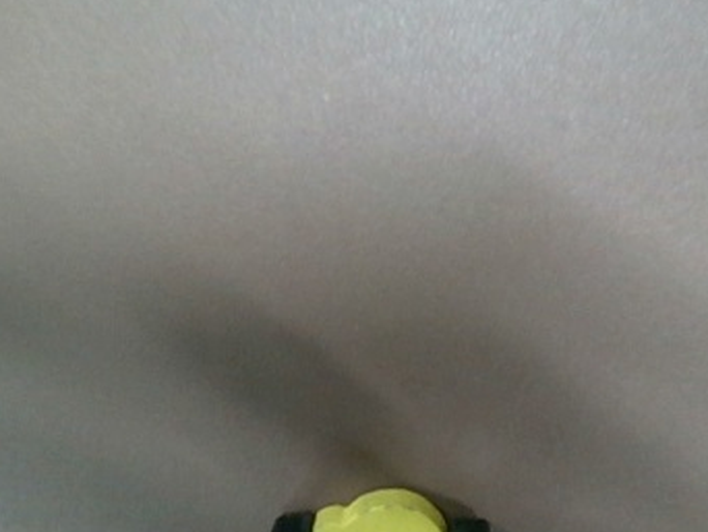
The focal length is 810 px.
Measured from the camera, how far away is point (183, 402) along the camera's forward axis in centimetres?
15.5

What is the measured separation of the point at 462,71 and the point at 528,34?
13mm

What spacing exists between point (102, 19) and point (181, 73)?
16mm

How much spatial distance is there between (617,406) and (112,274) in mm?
97

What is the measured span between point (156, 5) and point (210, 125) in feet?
0.072

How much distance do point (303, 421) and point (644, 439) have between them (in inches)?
2.59

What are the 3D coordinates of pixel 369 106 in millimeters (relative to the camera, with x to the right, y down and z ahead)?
(3, -28, 142)

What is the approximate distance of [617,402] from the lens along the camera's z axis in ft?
0.489

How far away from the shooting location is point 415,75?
14.0 cm

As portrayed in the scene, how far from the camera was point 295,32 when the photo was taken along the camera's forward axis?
0.140m

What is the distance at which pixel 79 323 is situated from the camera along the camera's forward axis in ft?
0.502

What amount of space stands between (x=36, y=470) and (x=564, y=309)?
0.105 m

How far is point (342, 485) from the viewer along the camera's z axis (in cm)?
15.6

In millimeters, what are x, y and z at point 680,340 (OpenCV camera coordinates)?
(61, 14, 146)

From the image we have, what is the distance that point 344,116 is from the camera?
14.2 centimetres

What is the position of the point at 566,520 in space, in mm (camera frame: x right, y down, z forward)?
(42, 50, 155)

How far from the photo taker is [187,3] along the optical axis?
140 millimetres

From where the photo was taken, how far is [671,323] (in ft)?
0.477
